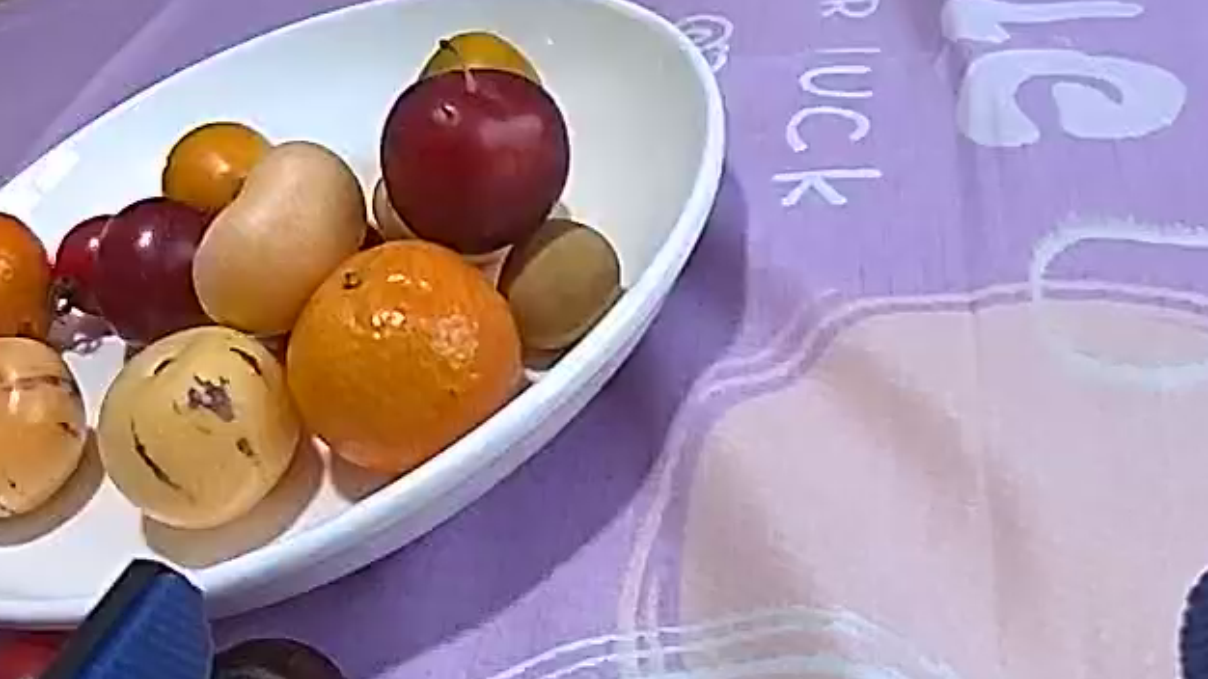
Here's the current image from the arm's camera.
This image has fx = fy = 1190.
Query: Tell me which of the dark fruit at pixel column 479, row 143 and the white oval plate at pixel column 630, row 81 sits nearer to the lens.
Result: dark fruit
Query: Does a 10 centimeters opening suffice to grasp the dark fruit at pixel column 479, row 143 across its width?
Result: yes
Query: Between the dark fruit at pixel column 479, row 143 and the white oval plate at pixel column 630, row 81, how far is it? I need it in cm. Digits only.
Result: 9.2
